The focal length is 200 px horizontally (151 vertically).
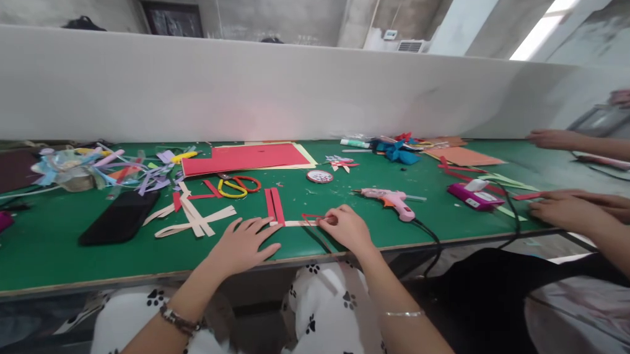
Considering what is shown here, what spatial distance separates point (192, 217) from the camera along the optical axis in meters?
0.357

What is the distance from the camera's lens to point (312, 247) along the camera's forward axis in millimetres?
346

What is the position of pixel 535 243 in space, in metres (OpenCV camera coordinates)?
(1.354, 0.551, 1.461)

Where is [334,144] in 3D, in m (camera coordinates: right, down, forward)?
(0.071, -0.173, 0.815)

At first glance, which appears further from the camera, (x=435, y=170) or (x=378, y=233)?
(x=435, y=170)

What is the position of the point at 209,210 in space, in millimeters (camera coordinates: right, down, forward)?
(-222, 92, 381)

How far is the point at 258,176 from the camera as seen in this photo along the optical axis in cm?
52.5

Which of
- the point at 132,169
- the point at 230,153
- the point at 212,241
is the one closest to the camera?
the point at 212,241

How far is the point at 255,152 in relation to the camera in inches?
26.18

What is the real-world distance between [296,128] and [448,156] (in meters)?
0.587

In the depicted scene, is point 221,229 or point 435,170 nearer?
point 221,229

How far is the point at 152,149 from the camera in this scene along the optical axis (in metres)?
0.584

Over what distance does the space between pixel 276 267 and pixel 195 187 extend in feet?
1.006

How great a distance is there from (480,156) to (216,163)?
3.144 feet

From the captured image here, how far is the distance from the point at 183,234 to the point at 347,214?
30.3 cm

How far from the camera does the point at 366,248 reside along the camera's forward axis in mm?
324

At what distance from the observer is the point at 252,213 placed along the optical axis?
393 mm

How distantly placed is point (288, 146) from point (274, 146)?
5.5 cm

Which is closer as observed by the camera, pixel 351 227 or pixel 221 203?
pixel 351 227

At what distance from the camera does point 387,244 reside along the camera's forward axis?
401 millimetres

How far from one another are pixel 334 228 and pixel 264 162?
0.358 metres

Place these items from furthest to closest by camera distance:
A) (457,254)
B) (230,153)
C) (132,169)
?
(457,254) > (230,153) > (132,169)

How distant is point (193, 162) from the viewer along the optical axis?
538 millimetres
